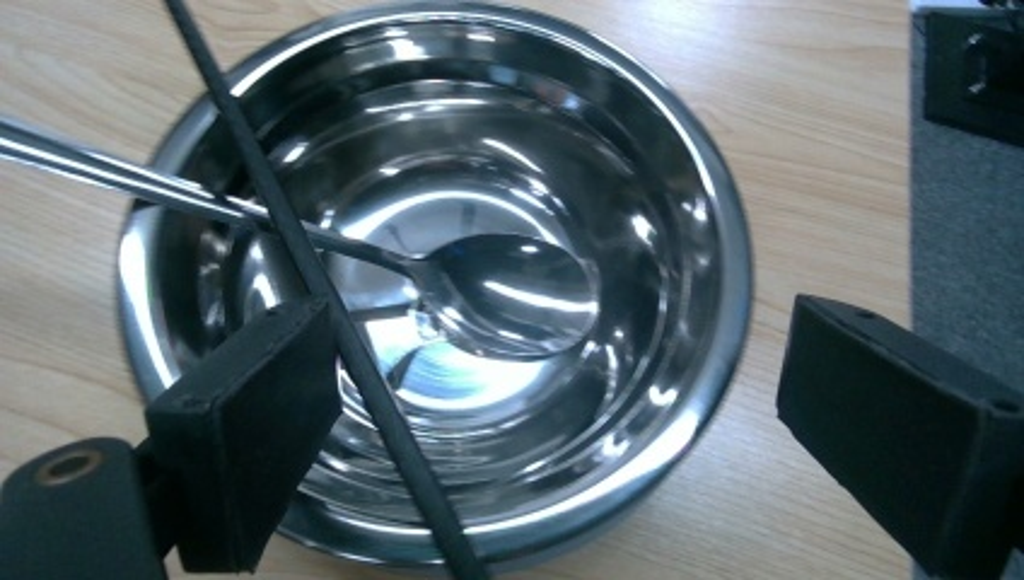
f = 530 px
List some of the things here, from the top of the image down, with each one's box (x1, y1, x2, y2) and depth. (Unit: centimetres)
shiny metal bowl: [121, 2, 751, 568], 15.7 cm
metal spoon: [0, 118, 597, 360], 14.2 cm

